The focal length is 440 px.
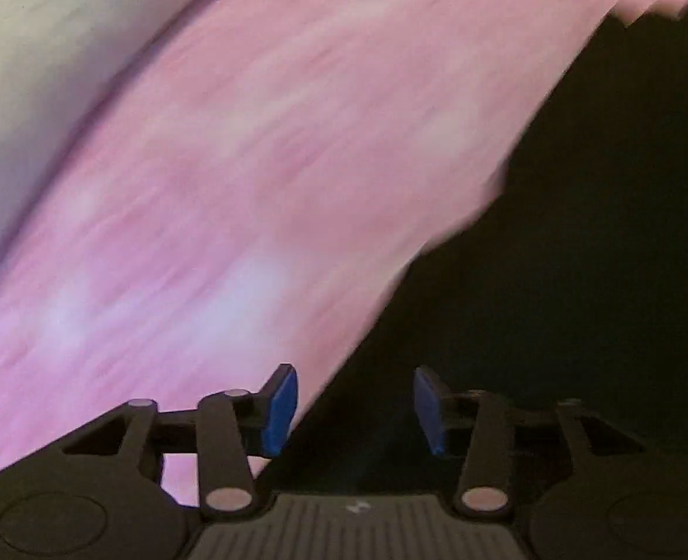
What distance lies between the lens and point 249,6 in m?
0.343

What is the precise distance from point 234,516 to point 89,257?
29.7 centimetres

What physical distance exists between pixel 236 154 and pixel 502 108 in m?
0.196

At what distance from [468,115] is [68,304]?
32.8cm

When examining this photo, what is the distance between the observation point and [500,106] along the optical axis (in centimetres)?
28.9

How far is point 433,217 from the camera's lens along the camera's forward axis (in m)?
0.268

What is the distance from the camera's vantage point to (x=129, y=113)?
0.322 m

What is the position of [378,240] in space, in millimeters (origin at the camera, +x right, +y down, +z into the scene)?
(21, -24, 269)

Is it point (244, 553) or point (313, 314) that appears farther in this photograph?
point (313, 314)

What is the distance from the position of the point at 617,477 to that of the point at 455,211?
0.223m

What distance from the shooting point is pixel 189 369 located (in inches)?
10.31

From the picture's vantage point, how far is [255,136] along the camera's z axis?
0.299 meters

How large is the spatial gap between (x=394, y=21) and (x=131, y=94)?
9.33 inches

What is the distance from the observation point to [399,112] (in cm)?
29.3

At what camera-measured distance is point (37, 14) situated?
24.4 cm

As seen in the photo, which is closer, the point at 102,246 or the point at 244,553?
the point at 244,553

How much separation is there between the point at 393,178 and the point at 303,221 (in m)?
0.065

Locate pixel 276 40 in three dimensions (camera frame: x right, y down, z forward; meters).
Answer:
(-0.059, -0.201, 0.325)

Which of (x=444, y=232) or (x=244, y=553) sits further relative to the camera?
(x=444, y=232)

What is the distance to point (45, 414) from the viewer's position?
25.9cm

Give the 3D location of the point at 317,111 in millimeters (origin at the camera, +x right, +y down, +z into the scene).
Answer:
(-20, -121, 299)
